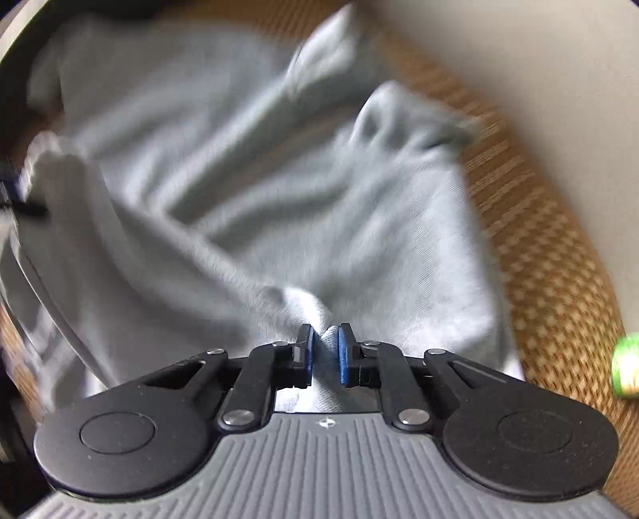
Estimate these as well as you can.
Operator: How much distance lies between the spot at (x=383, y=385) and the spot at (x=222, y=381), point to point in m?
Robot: 0.045
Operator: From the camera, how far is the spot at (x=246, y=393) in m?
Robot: 0.068
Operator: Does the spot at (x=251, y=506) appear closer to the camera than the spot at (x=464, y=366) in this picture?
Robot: Yes.
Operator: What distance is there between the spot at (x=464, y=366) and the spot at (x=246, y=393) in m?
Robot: 0.063
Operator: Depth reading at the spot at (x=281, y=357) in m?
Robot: 0.096
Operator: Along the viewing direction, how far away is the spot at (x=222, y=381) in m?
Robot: 0.078
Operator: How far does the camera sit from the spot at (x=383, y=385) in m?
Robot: 0.073
